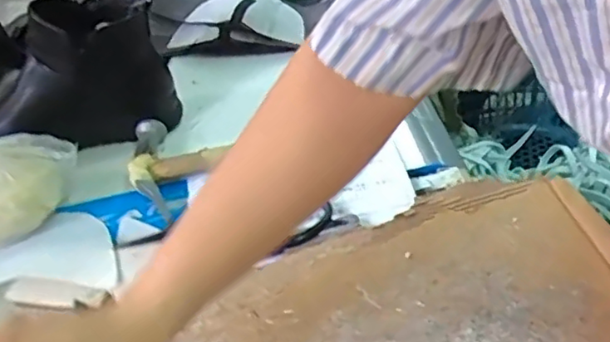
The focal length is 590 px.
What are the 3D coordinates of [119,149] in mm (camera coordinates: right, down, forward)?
(-196, -24, 659)

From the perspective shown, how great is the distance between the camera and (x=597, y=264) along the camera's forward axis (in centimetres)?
45.0

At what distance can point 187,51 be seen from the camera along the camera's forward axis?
0.773m

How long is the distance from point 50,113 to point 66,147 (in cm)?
4.3

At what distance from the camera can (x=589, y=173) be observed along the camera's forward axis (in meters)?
0.818

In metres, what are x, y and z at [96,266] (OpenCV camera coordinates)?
(-0.177, 0.083, 0.533)

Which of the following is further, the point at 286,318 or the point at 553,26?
the point at 286,318

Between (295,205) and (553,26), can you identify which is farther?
(295,205)

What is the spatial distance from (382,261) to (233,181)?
0.196 m

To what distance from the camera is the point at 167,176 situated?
605mm

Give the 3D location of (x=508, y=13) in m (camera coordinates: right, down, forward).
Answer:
(0.093, -0.072, 0.262)

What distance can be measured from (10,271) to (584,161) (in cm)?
73.5

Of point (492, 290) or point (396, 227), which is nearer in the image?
point (492, 290)

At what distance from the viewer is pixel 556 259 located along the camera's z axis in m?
0.461

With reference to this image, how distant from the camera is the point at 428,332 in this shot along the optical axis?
1.414 feet

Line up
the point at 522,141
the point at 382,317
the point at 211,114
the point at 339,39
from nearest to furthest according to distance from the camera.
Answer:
the point at 339,39 < the point at 382,317 < the point at 211,114 < the point at 522,141

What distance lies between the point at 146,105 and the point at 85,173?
9.6 cm

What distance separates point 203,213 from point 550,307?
0.899 feet

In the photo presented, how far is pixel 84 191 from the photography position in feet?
2.052

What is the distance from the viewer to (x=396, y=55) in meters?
0.321

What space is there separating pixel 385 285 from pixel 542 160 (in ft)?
1.744

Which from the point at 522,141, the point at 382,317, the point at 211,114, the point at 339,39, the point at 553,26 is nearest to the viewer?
the point at 553,26

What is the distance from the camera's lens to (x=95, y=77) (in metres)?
0.608
